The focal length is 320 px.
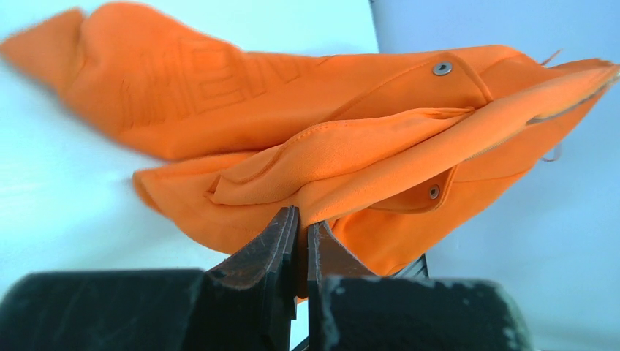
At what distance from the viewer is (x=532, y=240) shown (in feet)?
2.48

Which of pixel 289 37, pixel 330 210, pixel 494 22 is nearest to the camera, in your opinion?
pixel 330 210

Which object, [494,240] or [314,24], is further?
[494,240]

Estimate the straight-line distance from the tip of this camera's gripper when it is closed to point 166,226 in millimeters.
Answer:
272

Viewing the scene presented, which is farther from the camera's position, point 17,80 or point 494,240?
point 494,240

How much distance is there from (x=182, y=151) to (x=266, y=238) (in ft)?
0.91

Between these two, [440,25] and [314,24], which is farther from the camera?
[440,25]

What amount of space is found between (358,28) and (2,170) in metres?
0.74

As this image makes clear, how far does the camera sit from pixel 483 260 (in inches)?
32.73

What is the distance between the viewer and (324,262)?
0.269 ft

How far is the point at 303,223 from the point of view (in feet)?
0.42

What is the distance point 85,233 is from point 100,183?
0.05 metres

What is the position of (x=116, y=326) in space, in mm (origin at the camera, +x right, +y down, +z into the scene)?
(-19, 14, 30)

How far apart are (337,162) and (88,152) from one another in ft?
0.95

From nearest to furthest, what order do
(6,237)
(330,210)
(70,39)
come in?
(330,210) < (6,237) < (70,39)

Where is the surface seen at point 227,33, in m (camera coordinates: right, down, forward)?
(-0.127, -0.214, 0.463)

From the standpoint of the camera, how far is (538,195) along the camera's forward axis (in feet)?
2.42

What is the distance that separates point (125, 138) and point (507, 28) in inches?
32.15

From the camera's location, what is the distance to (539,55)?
0.70 m

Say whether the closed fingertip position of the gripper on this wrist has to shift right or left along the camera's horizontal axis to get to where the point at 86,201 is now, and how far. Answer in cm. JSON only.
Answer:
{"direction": "left", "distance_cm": 21.8}

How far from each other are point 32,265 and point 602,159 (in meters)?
0.94

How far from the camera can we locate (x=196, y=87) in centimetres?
35.3

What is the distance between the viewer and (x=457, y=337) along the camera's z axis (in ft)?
0.10

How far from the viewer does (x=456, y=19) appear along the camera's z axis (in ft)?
2.59

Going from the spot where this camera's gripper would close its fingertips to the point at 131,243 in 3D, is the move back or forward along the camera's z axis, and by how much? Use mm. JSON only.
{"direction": "forward", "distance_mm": 183}

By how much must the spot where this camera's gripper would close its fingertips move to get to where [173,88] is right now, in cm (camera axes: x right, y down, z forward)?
(-14.9, -11.5, 19.5)

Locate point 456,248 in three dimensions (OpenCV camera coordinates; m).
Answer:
(0.392, 0.190, 0.870)
